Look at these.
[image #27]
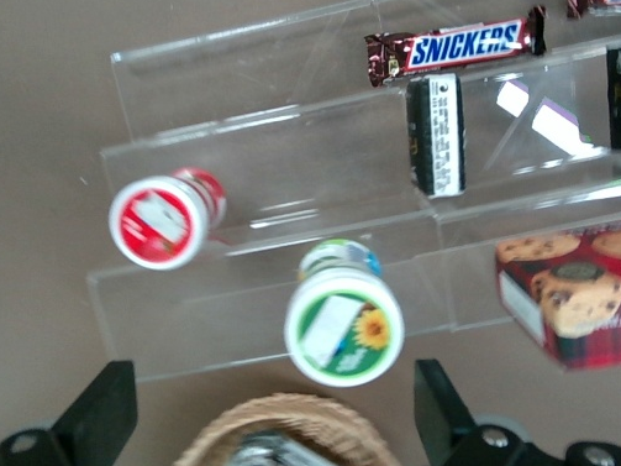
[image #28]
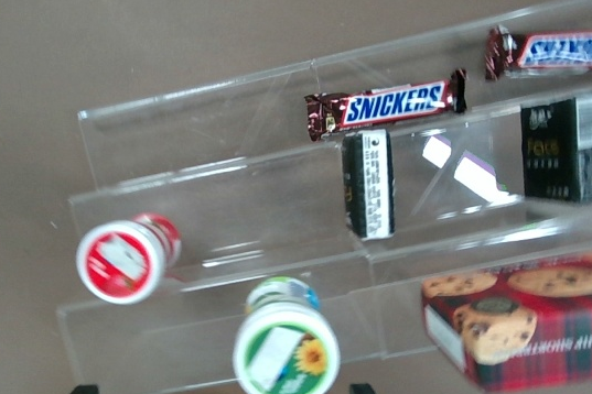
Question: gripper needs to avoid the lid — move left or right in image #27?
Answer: Right

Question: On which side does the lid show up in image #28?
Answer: Left

